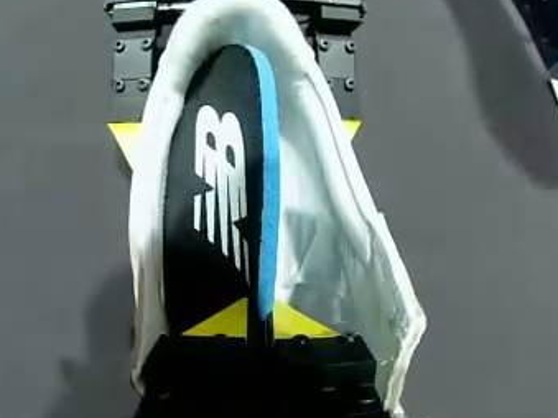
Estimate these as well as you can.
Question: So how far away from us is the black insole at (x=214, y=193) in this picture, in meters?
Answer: Estimated at 0.108 m.

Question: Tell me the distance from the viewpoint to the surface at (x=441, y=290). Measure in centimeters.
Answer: It's roughly 21.1 cm from the lens.

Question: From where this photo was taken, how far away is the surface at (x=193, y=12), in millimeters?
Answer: Approximately 96 mm.

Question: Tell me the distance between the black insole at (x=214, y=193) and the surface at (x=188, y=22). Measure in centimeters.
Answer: Roughly 5.6 cm.

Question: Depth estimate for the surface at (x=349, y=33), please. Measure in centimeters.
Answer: It's about 16.4 cm away.

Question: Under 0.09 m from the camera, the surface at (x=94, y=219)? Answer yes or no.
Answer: no

